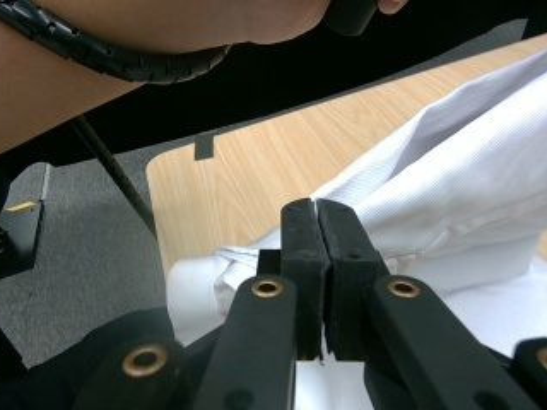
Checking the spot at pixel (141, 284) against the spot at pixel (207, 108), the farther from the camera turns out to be the spot at pixel (207, 108).
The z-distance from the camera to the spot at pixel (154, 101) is 122 centimeters.
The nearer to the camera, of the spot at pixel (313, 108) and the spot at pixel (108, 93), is the spot at pixel (108, 93).
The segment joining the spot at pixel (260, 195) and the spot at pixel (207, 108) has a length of 100 centimeters.
